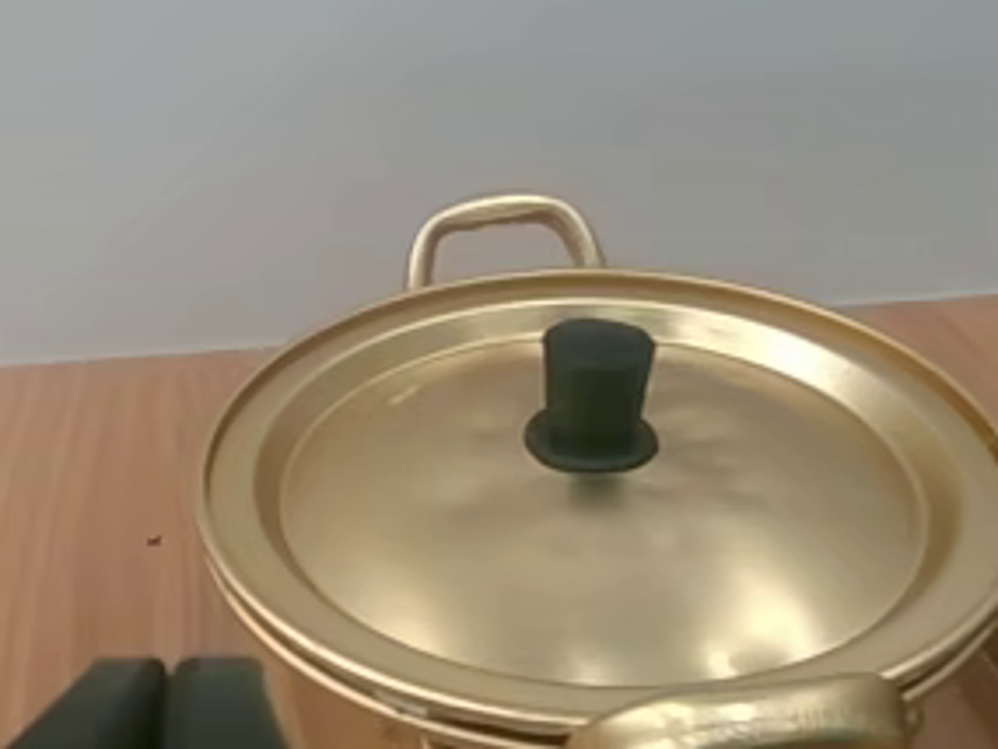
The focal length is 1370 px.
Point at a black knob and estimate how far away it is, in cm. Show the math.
Location: (597, 390)
Edge pixels: (590, 320), (590, 474)
Span in the image = 474 − 320 = 154 px
Physical span ≈ 3.2 cm
Distance = focal length × physical span / span in the image = 1370 × 3.2 / 154 = 28.5 cm
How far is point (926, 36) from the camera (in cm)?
45.9
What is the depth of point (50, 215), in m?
0.475
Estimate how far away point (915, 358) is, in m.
0.316
